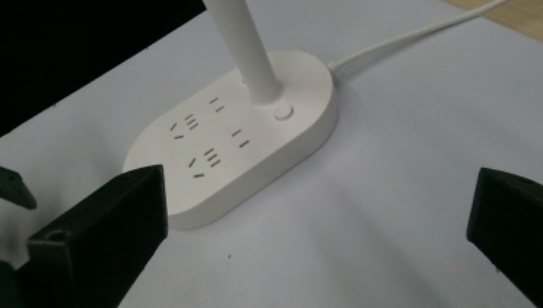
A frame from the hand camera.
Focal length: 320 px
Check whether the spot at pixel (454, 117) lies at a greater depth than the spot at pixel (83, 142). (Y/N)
N
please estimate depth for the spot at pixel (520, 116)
20.6cm
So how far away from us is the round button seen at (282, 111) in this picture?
23.2cm
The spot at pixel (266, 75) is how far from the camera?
22.4cm
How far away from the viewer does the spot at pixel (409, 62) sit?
26.2cm
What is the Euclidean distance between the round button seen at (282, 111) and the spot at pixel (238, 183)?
6.1cm
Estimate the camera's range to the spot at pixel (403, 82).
25.3cm
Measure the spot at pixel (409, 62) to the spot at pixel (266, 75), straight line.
12.8cm
